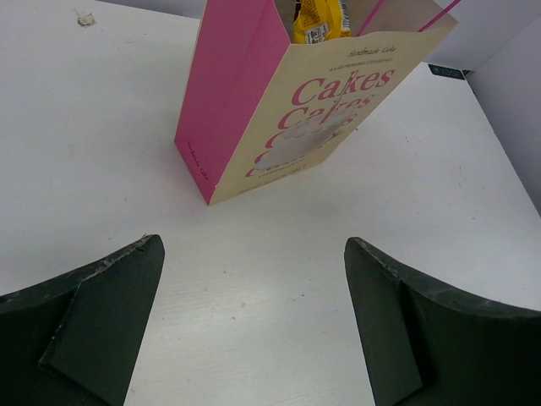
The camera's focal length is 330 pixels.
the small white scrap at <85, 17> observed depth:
50.2 cm
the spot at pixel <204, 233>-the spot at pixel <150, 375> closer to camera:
the spot at pixel <150, 375>
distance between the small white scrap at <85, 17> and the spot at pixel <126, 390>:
57.1 cm
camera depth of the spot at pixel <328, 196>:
51.0 cm
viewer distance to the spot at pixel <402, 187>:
57.2 cm
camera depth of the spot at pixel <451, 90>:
76.2 cm
